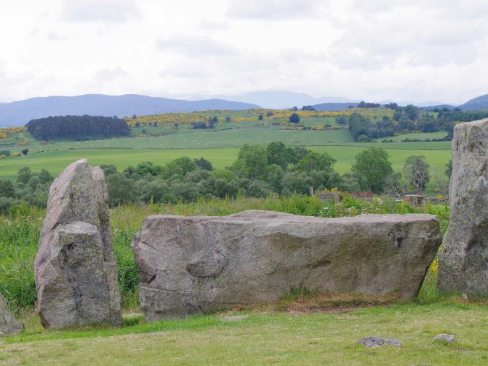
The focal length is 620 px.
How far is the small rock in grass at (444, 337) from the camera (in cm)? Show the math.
Edges: (434, 336), (455, 339)
True size: about 37.1 cm
Size in the image = sqrt((455 - 434)^2 + (339 - 336)^2) = 21 px
Depth = focal length * true size / size in the image = 620 * 37.1 / 21 = 1095.3 cm
